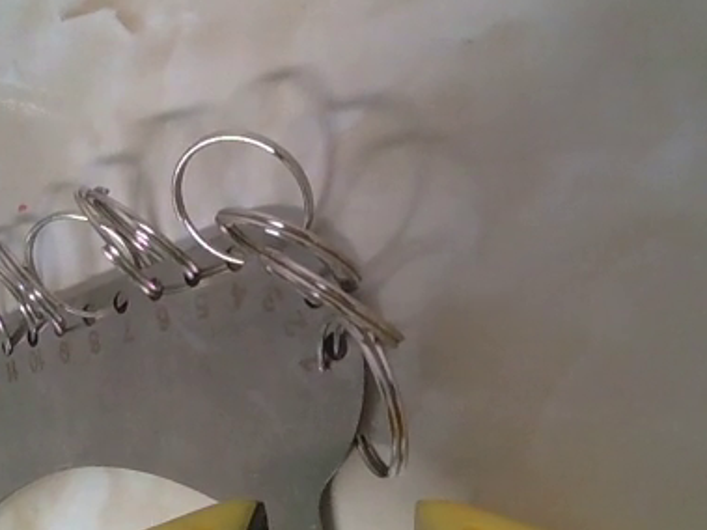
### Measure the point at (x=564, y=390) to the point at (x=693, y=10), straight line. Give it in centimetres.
roughly 4.8 centimetres

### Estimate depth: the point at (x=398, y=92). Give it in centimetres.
roughly 11.0 centimetres

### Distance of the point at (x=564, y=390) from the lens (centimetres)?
roughly 9.3 centimetres

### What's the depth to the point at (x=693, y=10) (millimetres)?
roughly 87 millimetres

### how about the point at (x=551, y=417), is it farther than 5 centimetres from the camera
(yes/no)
yes

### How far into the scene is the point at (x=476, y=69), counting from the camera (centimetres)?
roughly 10.2 centimetres

